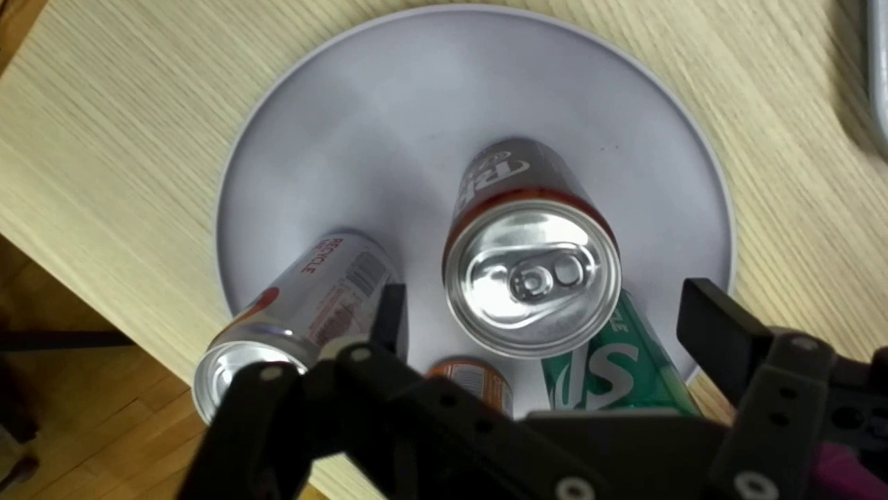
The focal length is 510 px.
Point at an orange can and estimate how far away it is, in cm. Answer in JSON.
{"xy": [470, 372], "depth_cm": 28.1}
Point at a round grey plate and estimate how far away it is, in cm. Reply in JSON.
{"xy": [445, 78], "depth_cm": 23.3}
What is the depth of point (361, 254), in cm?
24.8
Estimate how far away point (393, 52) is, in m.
0.227
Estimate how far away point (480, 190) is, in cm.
17.3
